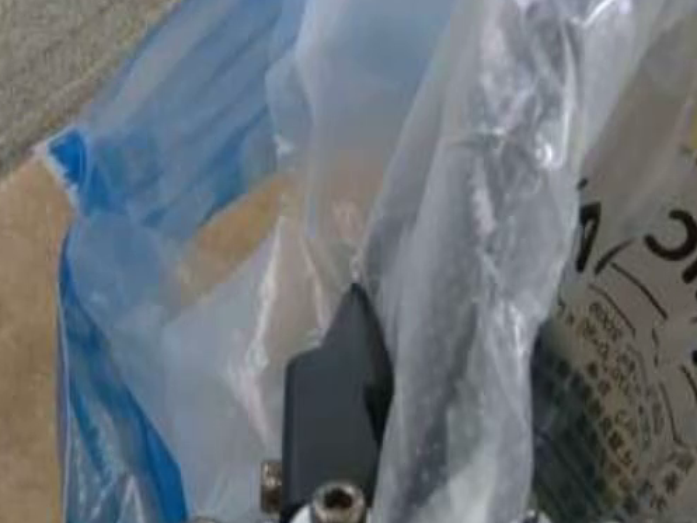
In camera coordinates, the surface at <30, 508> has a depth of four hundred seventy-two millimetres.
Relative to the camera, the surface at <2, 414> sits at a depth of four hundred ninety-eight millimetres.
The distance from the camera to the surface at <28, 271> is five hundred fifty-nine millimetres.
Seen from the camera, the surface at <665, 309> lies further off than the surface at <666, 114> by about forty-three millimetres.
distance from the surface at <328, 370> to the surface at <28, 271> is roughly five hundred five millimetres
The surface at <328, 370> is at a depth of one hundred twenty-seven millimetres.
The range from the camera to the surface at <658, 255> is two hundred seventeen millimetres.
The surface at <666, 114> lies at a distance from the surface at <658, 255> of about forty-seven millimetres.
